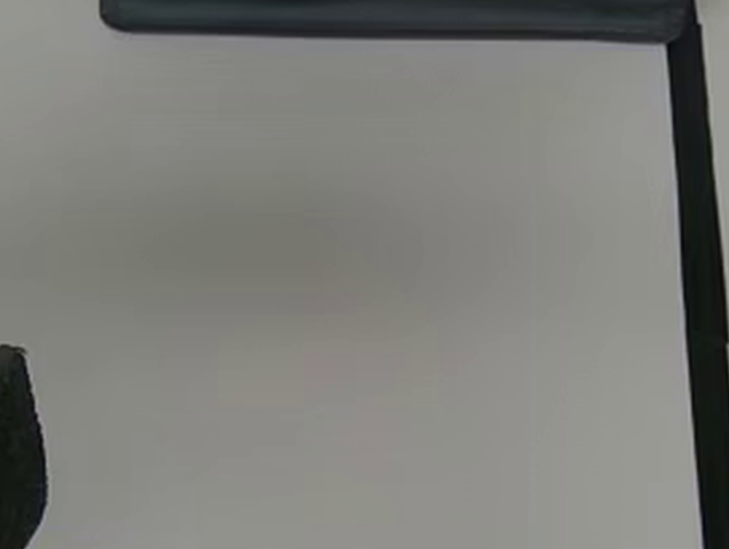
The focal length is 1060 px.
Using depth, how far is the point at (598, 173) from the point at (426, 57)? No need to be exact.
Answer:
That's roughly 11 cm.
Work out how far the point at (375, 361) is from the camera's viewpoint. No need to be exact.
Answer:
The depth is 46 cm.
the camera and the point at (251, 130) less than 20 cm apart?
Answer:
No
